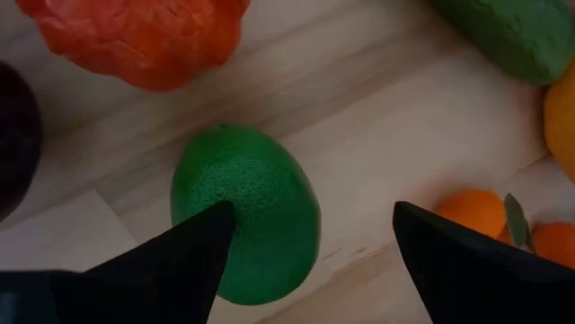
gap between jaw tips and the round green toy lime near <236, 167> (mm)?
roughly 35 millimeters
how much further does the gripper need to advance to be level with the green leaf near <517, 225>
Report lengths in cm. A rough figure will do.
roughly 7 centimeters
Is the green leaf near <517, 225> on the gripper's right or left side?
right
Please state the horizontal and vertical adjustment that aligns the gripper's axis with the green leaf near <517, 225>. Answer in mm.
right: 140 millimeters and down: 47 millimeters
